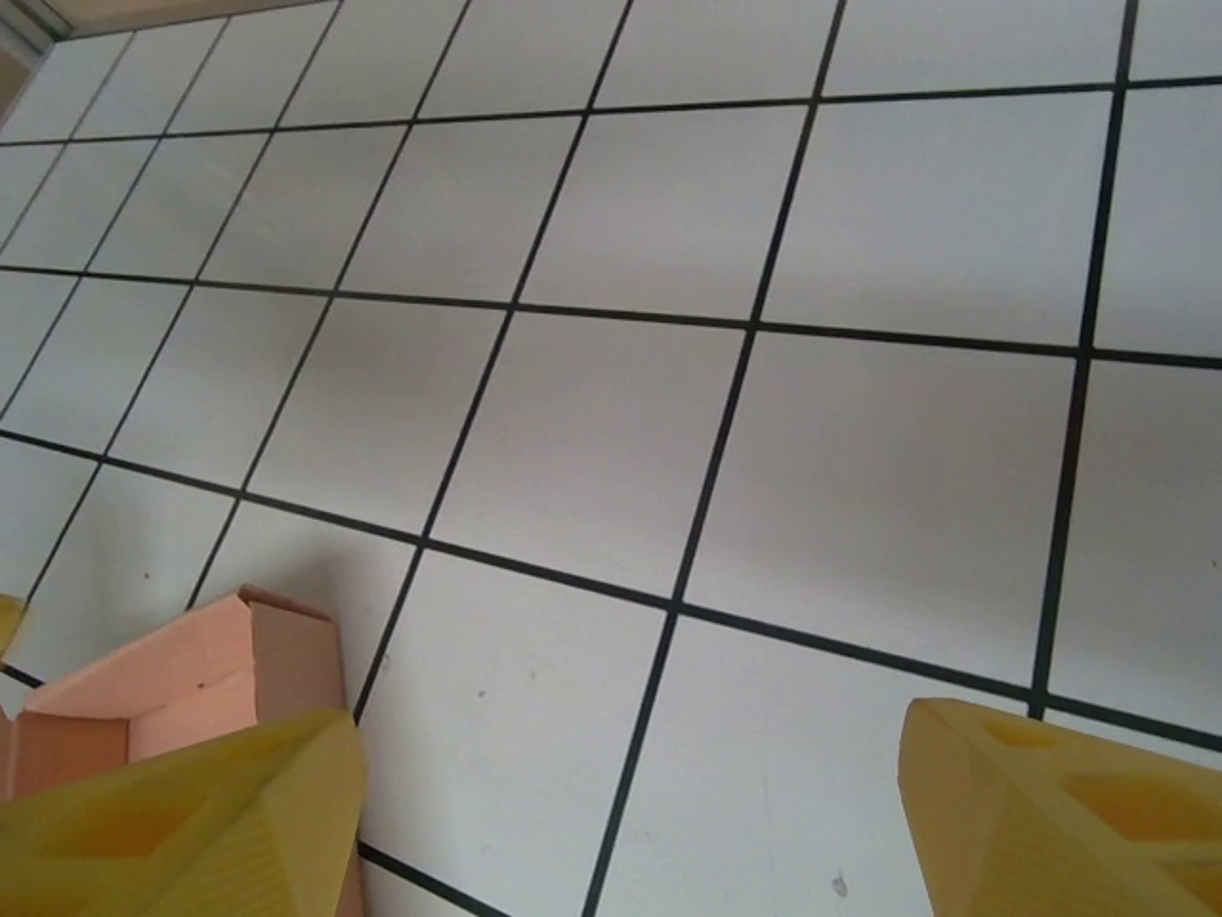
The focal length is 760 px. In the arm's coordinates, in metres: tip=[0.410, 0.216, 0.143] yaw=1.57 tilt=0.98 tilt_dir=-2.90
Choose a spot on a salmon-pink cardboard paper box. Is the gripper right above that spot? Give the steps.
Salmon-pink cardboard paper box: pixel (218, 650)
Spot straight below the gripper: (790, 798)
Offset right in the picture ~ -0.189 m
Offset up in the picture ~ 0.051 m
Picture right, in the arm's axes = (cos(yaw), sin(yaw)) = (cos(1.57), sin(1.57)) = (0.001, 1.000)
Picture up, in the arm's axes = (-sin(yaw), cos(yaw)) = (-1.000, 0.001)
Move = offset right * picture right + offset up * picture up = -0.189 * (0.001, 1.000) + 0.051 * (-1.000, 0.001) = (-0.051, -0.189) m
Goal = tip + move = (0.410, 0.216) + (-0.051, -0.189) = (0.359, 0.027) m
Length of the move = sqrt((-0.051)**2 + (-0.189)**2) = 0.196 m
Lined up (within 0.02 m)? 0.196 >= 0.02, so no
